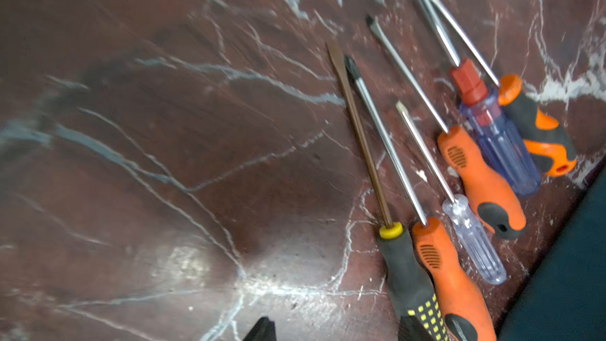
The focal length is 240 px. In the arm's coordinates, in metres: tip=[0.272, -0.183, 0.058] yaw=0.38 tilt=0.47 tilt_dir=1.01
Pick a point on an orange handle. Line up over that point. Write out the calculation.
Orange handle: at (468, 322)
Spot straight below the gripper: (308, 271)
Error right in the image ≈ 0.095 m
Error up in the image ≈ -0.038 m
Image right, in the arm's axes = (cos(yaw), sin(yaw)) = (cos(0.38), sin(0.38)) = (0.929, 0.371)
Image up, in the arm's axes = (-sin(yaw), cos(yaw)) = (-0.371, 0.929)
Move = error right × image right + error up × image up = 0.095 × (0.929, 0.371) + (-0.038) × (-0.371, 0.929) = (0.102, 0.000) m
Target = tip + move = (0.272, -0.183) + (0.102, 0.000) = (0.374, -0.183) m
Distance to move = √(0.102² + 0.000²) = 0.102 m
Lined up before the move (within 0.02 m)? 0.102 ≥ 0.02, so no
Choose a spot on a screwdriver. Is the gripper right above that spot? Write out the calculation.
Screwdriver: at (549, 143)
Spot straight below the gripper: (308, 271)
Error right in the image ≈ 0.151 m
Error up in the image ≈ 0.066 m
Image right, in the arm's axes = (cos(yaw), sin(yaw)) = (cos(0.38), sin(0.38)) = (0.929, 0.371)
Image up, in the arm's axes = (-sin(yaw), cos(yaw)) = (-0.371, 0.929)
Move = error right × image right + error up × image up = 0.151 × (0.929, 0.371) + 0.066 × (-0.371, 0.929) = (0.116, 0.117) m
Target = tip + move = (0.272, -0.183) + (0.116, 0.117) = (0.388, -0.066) m
Distance to move = √(0.116² + 0.117²) = 0.165 m
Lined up (within 0.02 m)? 0.165 ≥ 0.02, so no
